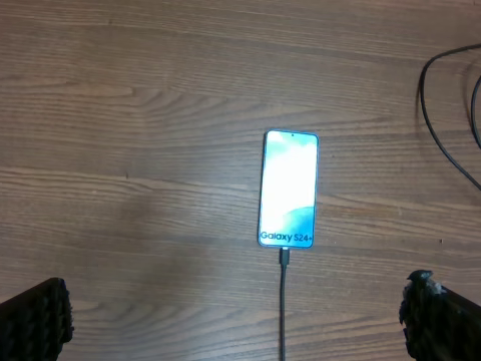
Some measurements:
What is the current distance between the fingertips and the phone at (290, 163)?

That's about 368 millimeters.

